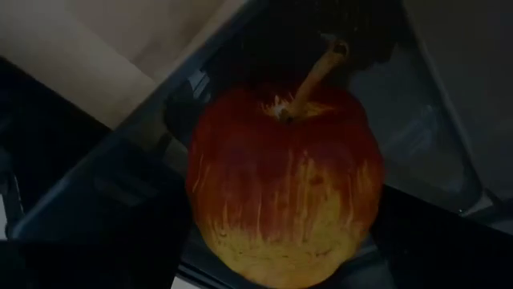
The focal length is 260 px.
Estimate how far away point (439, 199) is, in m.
0.152
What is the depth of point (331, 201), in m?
0.076
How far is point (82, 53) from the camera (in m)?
0.117
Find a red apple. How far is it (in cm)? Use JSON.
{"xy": [284, 185], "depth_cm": 7.5}
